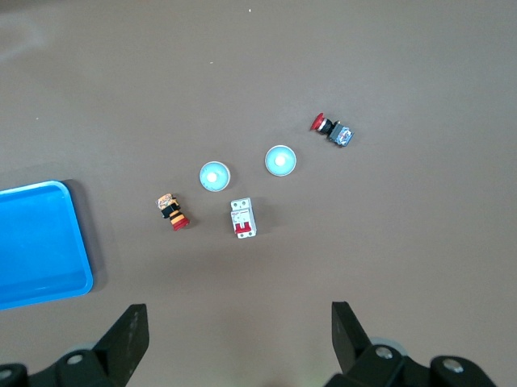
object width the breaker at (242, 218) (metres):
0.04
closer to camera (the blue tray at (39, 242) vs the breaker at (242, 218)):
breaker
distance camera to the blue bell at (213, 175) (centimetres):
64
